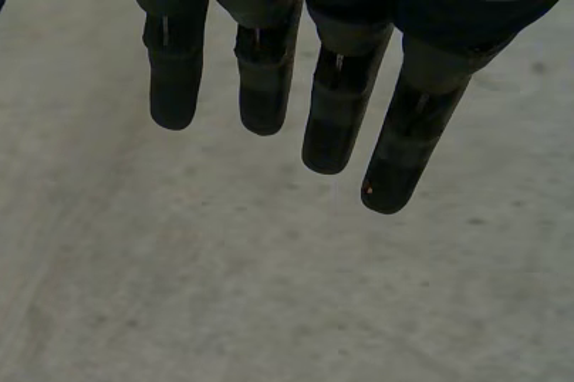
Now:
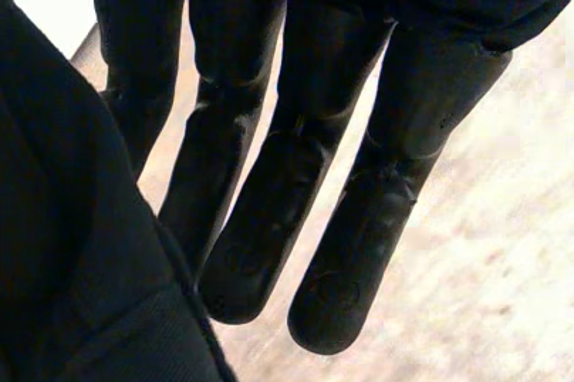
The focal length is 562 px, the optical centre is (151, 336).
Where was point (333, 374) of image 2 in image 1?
[199, 117]
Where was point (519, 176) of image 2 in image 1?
out of view
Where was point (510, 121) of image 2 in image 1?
out of view
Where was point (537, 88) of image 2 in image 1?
out of view
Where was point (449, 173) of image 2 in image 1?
out of view
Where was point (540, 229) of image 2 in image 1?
out of view
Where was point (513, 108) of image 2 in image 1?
out of view
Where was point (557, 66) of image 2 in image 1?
out of view
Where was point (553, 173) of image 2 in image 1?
out of view
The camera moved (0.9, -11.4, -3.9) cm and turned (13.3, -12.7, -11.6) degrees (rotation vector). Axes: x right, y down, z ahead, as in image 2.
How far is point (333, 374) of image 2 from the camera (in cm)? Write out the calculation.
Same point in image 1: (199, 117)
Lens distortion: small
Corrected for the turn = (199, 117) rotated by (-13.3, 12.7, 11.6) degrees = (353, 276)
Disparity in y = 276 - 374 = -98 px
Pixels from centre = 276 - 336 = -60 px
Depth = (focal length * move down - pixels from centre * move ahead) / disparity = (562 * (-11.4) - (-60) * (-3.9)) / (-98) = (-6406.8 - 234) / (-98) = -6640.8 / (-98) = 67.8 cm
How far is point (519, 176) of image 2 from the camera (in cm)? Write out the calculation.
Same point in image 1: out of view, so can't triangulate
Estimated depth ≈ 60.8 cm
